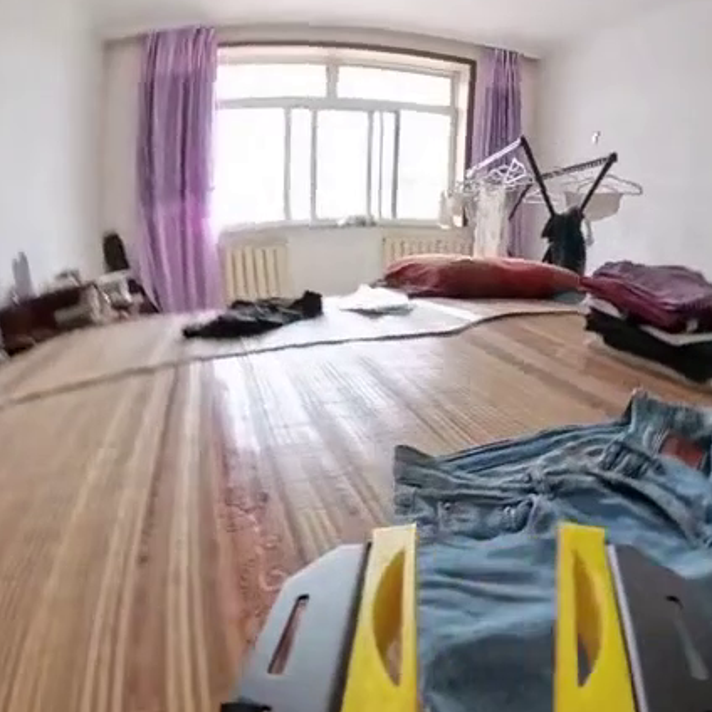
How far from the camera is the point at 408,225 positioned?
17.874 feet

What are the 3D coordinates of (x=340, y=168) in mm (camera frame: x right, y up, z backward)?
(-250, 2125, -5446)

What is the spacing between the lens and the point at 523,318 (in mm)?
1410

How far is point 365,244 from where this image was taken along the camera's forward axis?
543.8 centimetres

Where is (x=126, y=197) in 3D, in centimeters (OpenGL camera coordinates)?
(-239.8, 177.1, -484.1)

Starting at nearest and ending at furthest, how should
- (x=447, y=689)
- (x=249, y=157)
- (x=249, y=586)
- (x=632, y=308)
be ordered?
(x=447, y=689), (x=249, y=586), (x=632, y=308), (x=249, y=157)

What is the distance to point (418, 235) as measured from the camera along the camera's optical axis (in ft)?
17.90

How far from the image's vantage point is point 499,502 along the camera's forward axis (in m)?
0.48

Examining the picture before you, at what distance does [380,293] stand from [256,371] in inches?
43.89

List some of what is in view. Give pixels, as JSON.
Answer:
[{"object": "woven bed mat", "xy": [34, 546]}, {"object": "blue denim shorts", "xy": [655, 546]}]

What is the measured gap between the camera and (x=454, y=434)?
0.71 metres

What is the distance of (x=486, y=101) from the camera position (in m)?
5.28

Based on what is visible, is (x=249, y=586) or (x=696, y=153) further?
(x=696, y=153)

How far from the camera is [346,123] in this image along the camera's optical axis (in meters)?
5.37

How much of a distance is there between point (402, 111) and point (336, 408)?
216.31 inches

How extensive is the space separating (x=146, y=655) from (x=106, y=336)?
185.9 centimetres

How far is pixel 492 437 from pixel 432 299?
121.9cm

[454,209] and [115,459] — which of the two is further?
[454,209]
